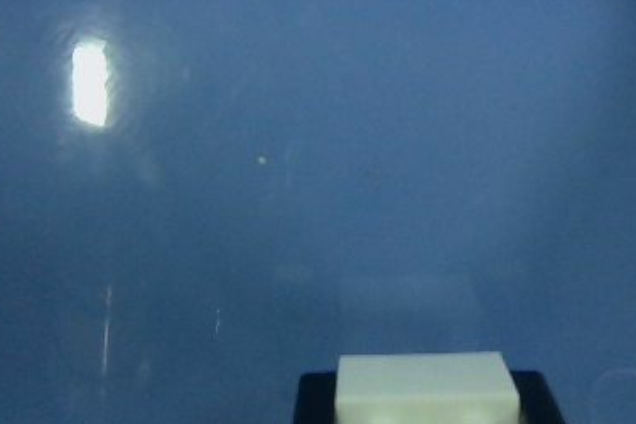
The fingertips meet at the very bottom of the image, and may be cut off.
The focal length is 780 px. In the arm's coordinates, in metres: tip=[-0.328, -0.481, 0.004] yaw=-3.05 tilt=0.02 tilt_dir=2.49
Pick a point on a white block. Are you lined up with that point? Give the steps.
White block: at (427, 423)
Where the gripper would land: (419, 420)
Offset right in the image ≈ -0.001 m
Offset up in the image ≈ 0.011 m
Image right, in the arm's axes = (cos(yaw), sin(yaw)) = (cos(-3.05), sin(-3.05)) = (-0.996, -0.091)
Image up, in the arm's axes = (-sin(yaw), cos(yaw)) = (0.091, -0.996)
Move = offset right × image right + offset up × image up = -0.001 × (-0.996, -0.091) + 0.011 × (0.091, -0.996) = (0.002, -0.011) m
Goal = tip + move = (-0.328, -0.481) + (0.002, -0.011) = (-0.326, -0.492) m
Length of the move = √(0.002² + (-0.011)²) = 0.011 m
Lined up (within 0.02 m)? 0.011 < 0.02, so yes
